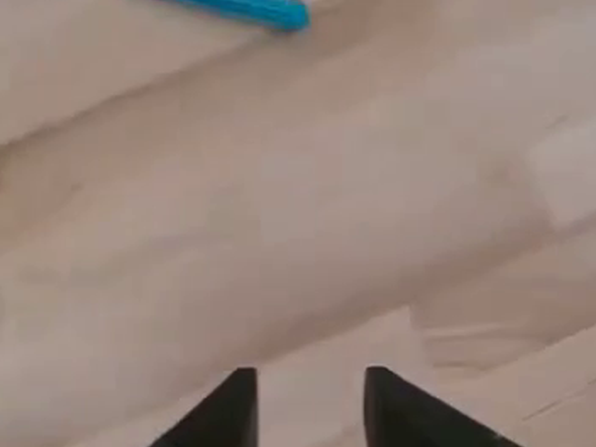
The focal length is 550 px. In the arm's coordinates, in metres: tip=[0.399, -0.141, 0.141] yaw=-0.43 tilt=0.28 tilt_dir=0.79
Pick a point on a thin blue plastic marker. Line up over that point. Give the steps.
Thin blue plastic marker: pixel (278, 17)
Going straight down, the gripper lands at: (257, 316)
Gap right in the image: about 0.010 m
Gap up in the image: about 0.133 m
Image right, in the arm's axes = (cos(yaw), sin(yaw)) = (cos(-0.43), sin(-0.43)) = (0.909, -0.417)
Image up, in the arm's axes = (-sin(yaw), cos(yaw)) = (0.417, 0.909)
Move = gap right * image right + gap up * image up = 0.010 * (0.909, -0.417) + 0.133 * (0.417, 0.909) = (0.065, 0.117) m
Target = tip + move = (0.399, -0.141) + (0.065, 0.117) = (0.464, -0.024) m
Length of the move = sqrt(0.065^2 + 0.117^2) = 0.134 m
Already lined up (within 0.02 m)? 0.134 >= 0.02, so no
